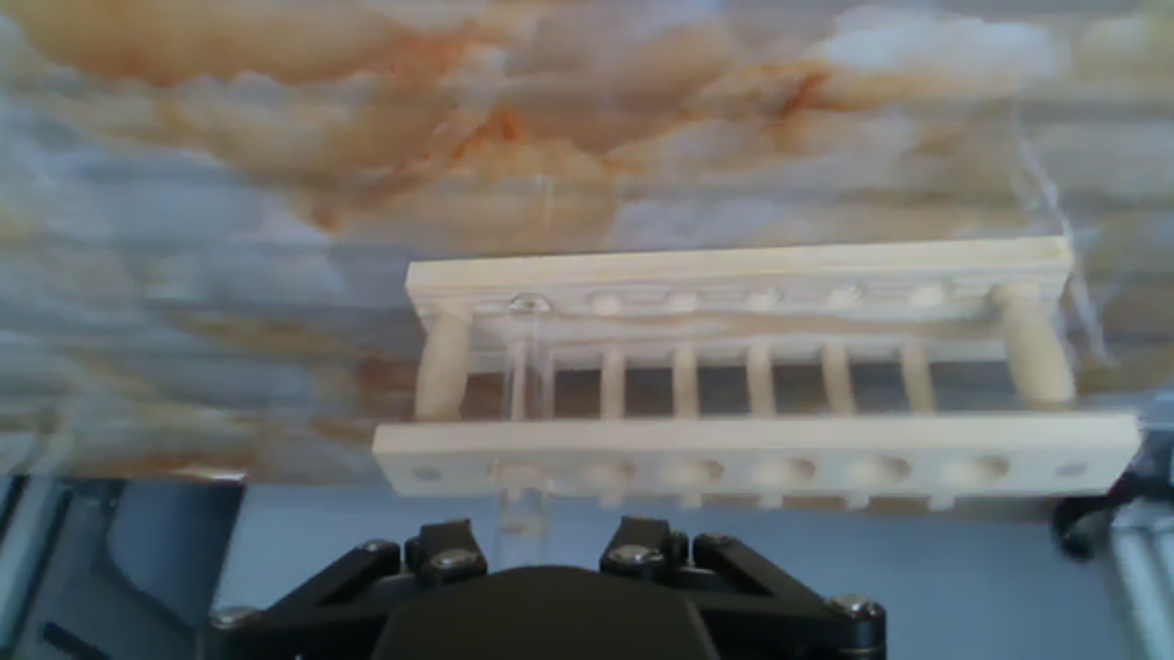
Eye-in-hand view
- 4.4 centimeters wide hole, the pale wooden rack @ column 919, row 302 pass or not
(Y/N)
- N.
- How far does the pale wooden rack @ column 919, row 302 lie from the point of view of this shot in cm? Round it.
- Along the camera's viewing axis, the pale wooden rack @ column 919, row 302 is 33 centimeters out.
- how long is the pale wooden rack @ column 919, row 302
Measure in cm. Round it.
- The real-world length of the pale wooden rack @ column 919, row 302 comes to approximately 21 centimeters.
